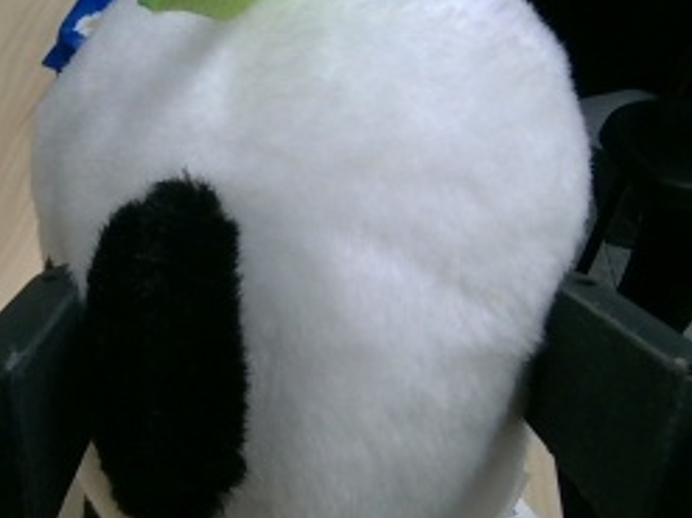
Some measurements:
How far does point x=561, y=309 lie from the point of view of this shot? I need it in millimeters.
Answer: 88
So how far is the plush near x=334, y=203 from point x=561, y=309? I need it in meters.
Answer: 0.036
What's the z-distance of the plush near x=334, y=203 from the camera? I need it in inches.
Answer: 2.9
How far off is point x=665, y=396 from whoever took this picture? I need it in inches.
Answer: 2.8
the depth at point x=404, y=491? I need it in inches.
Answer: 3.2
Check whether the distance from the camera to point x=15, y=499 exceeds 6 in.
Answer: No.
